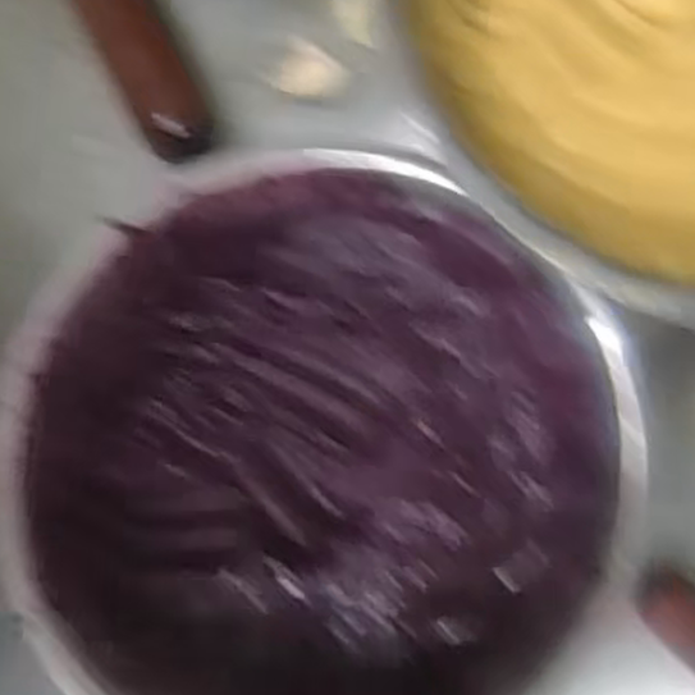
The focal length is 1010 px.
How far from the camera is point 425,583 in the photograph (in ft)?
1.472

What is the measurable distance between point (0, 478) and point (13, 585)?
40 millimetres

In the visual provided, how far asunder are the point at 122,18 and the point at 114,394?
0.189 metres

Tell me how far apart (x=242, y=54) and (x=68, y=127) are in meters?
0.095

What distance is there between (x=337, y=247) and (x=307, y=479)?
107mm

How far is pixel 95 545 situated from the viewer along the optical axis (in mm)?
451

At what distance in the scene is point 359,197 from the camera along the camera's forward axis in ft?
1.462

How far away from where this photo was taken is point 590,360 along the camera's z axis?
423 mm

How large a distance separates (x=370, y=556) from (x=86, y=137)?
0.246 meters

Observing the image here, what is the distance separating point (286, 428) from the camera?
47.4cm

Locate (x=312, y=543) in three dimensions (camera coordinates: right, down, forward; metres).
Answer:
(-0.015, 0.086, 0.461)

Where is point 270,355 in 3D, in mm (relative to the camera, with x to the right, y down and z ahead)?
(-35, 3, 479)

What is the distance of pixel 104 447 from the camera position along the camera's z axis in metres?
0.460

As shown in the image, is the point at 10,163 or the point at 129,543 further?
the point at 10,163

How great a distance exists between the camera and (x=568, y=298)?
0.423 meters

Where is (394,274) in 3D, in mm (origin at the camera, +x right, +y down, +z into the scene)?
(23, -35, 471)

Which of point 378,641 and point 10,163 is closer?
point 378,641

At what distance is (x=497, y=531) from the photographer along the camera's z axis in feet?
1.506

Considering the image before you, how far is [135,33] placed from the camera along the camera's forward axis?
1.628 feet

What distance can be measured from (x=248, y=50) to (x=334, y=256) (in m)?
0.127
